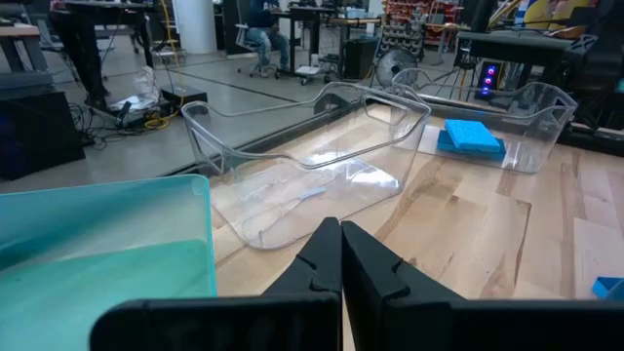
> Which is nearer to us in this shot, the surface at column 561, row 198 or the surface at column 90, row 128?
surface at column 561, row 198
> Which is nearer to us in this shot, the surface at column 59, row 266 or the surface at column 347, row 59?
surface at column 59, row 266
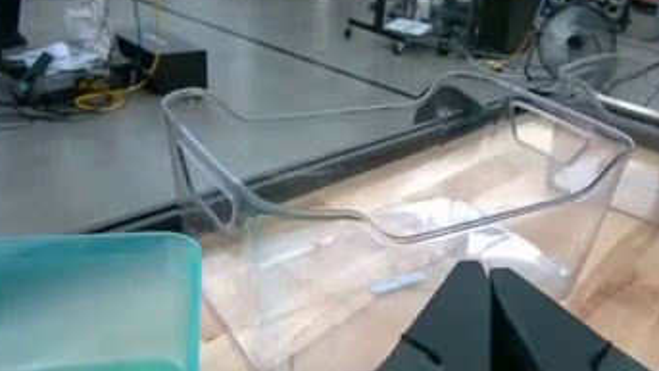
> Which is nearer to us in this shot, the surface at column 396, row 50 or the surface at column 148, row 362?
surface at column 148, row 362
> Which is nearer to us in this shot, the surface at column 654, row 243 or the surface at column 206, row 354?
surface at column 206, row 354
